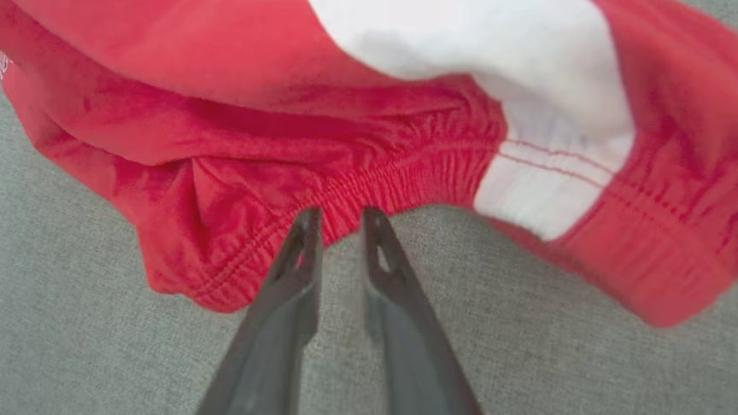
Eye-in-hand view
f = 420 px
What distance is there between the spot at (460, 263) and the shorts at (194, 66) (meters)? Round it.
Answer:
About 0.10 meters
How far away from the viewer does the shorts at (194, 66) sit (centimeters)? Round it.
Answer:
About 10 centimeters
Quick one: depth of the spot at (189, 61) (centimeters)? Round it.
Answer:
About 10 centimeters
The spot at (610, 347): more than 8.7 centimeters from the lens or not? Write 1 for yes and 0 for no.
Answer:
1
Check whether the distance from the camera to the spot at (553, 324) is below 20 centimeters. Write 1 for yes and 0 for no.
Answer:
1
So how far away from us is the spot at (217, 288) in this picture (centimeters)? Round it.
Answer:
About 14 centimeters
